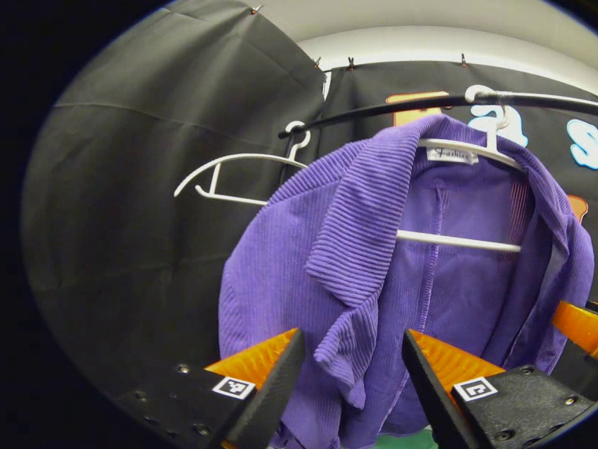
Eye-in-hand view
Are the camera and pixel (413, 336) more than 64 mm apart? (yes/no)
yes
distance camera pixel (315, 104)
Answer in a sentence.
The distance between the lens and pixel (315, 104) is 462 mm.
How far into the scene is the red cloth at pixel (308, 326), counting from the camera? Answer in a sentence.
I don't see any red cloth in this image.
What depth does the camera see the black rail at pixel (394, 108) at? Answer in a sentence.
In this image, the depth of the black rail at pixel (394, 108) is roughly 124 mm.
